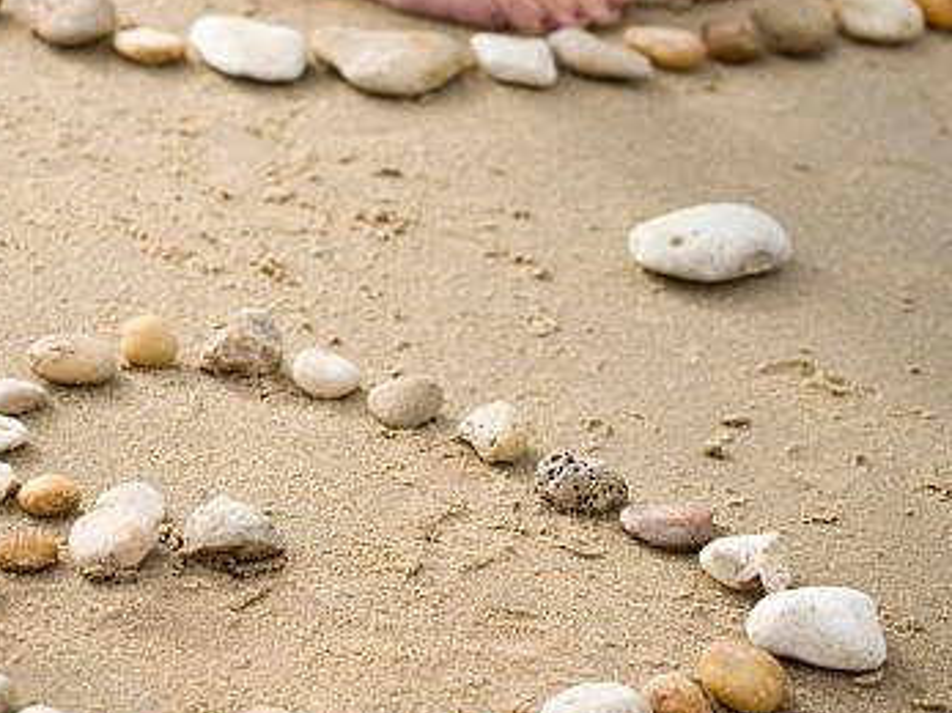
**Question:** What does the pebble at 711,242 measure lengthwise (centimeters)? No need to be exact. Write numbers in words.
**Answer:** Seven centimetres

